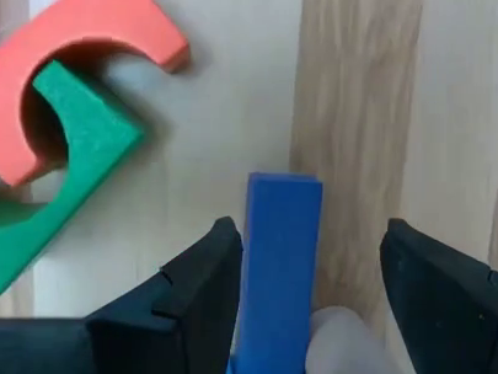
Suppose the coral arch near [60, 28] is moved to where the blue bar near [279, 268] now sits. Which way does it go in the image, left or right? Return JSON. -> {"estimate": "right"}
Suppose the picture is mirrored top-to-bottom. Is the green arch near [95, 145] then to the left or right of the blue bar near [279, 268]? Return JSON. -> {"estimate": "left"}
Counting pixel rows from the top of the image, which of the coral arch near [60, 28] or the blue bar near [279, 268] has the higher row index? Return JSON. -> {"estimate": "the blue bar"}
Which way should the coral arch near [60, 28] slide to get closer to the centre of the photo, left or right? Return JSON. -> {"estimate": "right"}
